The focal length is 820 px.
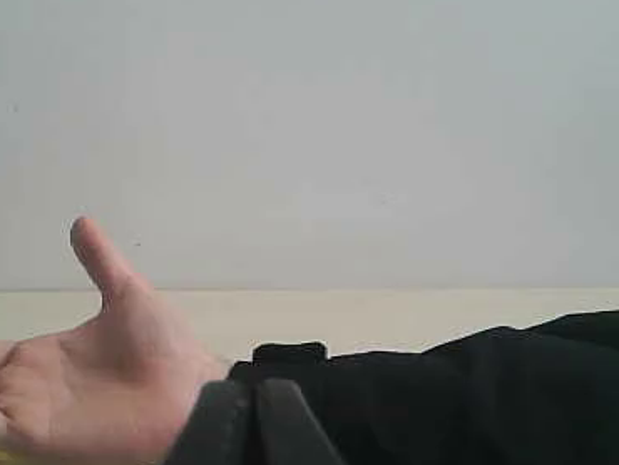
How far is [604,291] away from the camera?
73.6 centimetres

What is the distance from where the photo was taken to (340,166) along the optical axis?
67.4 cm

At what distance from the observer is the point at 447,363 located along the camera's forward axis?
1.051 feet

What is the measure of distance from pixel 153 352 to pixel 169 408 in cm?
2.6

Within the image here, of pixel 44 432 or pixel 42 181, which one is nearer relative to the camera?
pixel 44 432

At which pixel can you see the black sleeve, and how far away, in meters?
[551,432], 0.295 meters

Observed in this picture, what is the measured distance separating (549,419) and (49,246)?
493 millimetres

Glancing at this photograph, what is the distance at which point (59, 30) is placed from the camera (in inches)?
23.86

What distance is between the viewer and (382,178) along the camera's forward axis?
682mm

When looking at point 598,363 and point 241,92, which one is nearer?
point 598,363

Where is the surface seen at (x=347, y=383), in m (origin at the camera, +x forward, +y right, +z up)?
(0.319, 0.014, -0.058)

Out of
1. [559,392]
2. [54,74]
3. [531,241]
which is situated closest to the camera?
[559,392]

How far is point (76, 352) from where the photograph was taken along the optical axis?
36.2 centimetres

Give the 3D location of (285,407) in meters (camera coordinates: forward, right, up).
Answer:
(0.107, -0.003, -0.022)

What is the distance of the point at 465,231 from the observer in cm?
71.1

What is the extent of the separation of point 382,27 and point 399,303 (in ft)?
0.74

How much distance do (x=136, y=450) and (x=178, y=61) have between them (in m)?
0.36

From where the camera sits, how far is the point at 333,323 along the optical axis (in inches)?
26.13
